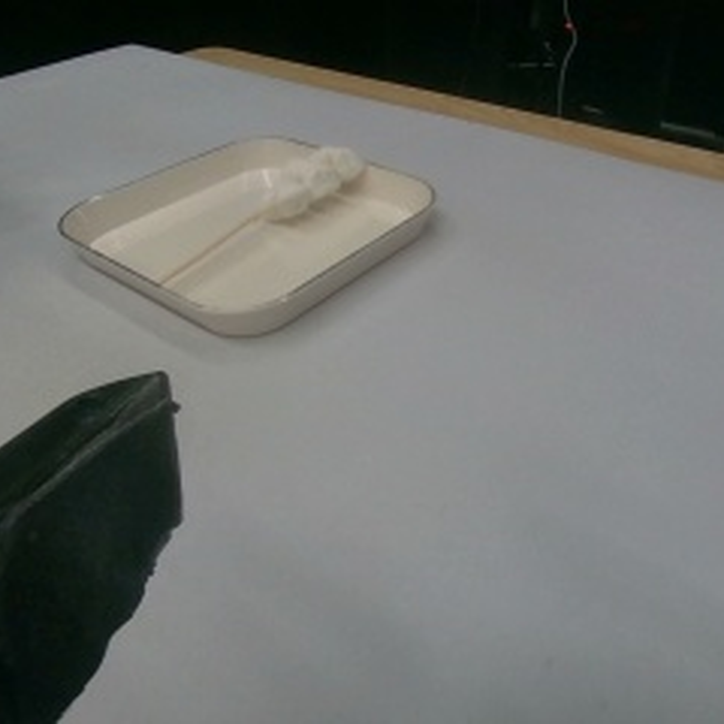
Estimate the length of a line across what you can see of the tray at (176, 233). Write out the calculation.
Real size ≈ 15.6 cm
Edge pixels: (127, 285), (408, 175)
Size in the image = √((408 − 127)² + (285 − 175)²) = 302 px
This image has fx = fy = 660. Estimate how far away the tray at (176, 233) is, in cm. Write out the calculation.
Distance = focal length × real size / size in the image = 660 × 15.6 / 302 = 34.1 cm
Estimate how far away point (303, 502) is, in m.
0.21
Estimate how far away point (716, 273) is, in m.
0.31
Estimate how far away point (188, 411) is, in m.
0.24
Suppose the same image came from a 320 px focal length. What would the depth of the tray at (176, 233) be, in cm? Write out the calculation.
Distance = focal length × real size / size in the image = 320 × 15.6 / 302 = 16.5 cm
